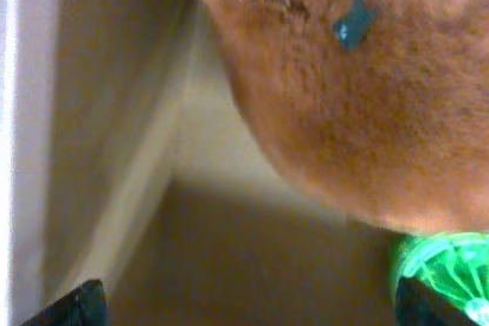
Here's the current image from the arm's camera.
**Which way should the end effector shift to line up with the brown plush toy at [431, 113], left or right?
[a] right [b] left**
[a]

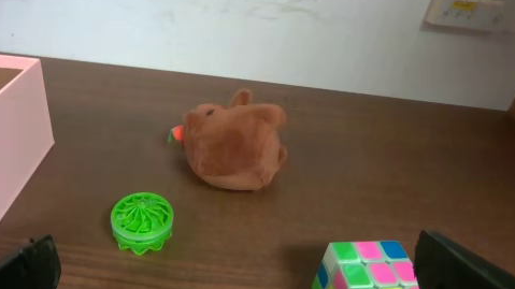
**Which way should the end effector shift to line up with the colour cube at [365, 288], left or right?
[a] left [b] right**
[b]

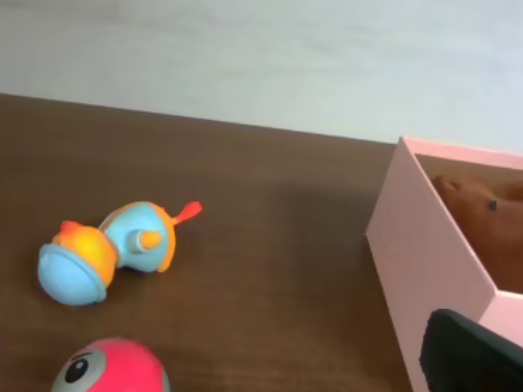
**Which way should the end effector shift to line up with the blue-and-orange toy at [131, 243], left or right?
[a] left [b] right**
[a]

